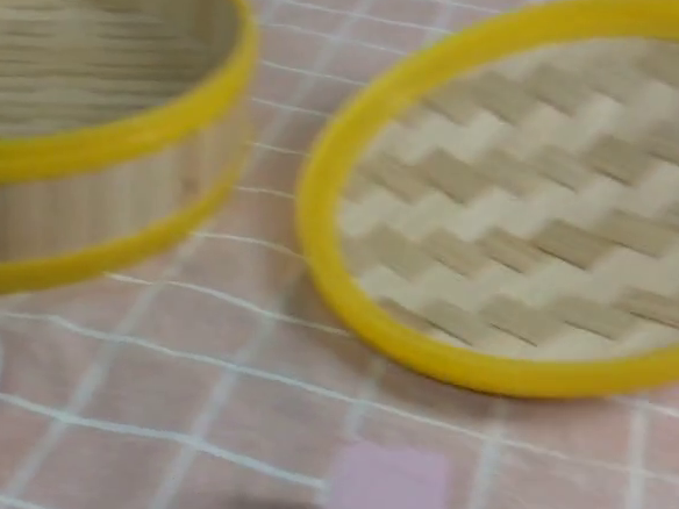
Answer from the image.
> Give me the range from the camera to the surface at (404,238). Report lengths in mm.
448
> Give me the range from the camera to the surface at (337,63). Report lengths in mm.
592
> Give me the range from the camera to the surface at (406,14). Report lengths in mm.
649
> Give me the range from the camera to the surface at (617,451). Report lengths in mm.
367
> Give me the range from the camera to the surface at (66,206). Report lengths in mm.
395
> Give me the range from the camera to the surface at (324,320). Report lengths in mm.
410
